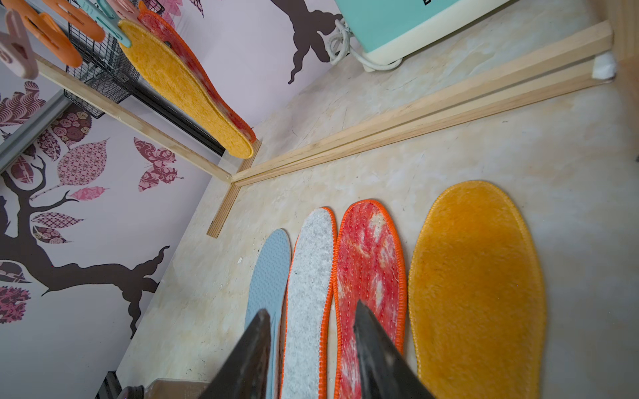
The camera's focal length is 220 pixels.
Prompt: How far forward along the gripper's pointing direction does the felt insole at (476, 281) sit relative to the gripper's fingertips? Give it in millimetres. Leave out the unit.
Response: 50

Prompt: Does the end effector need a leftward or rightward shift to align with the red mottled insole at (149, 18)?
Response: left

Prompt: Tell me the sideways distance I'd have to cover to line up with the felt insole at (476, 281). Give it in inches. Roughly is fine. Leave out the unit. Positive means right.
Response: 4

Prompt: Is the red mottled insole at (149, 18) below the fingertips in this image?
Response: no

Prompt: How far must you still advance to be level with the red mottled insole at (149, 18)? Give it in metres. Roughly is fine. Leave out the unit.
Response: 0.29

